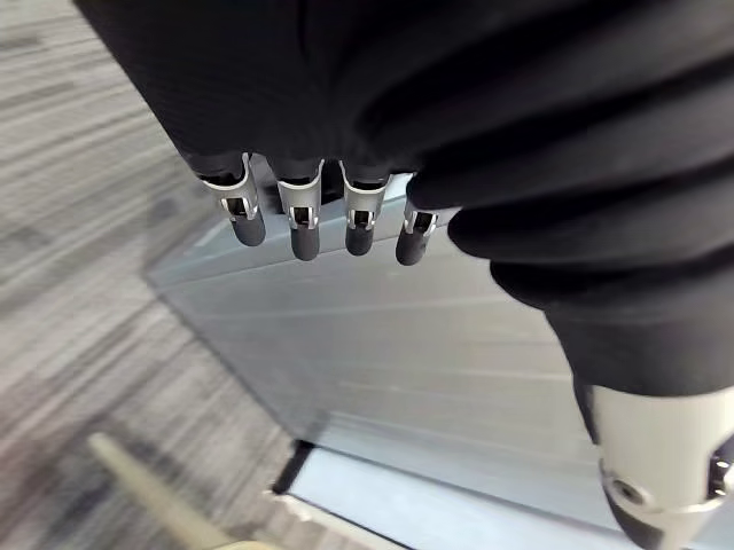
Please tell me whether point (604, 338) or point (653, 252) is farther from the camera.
point (604, 338)
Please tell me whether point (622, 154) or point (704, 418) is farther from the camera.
point (704, 418)
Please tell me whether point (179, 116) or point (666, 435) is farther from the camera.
point (666, 435)
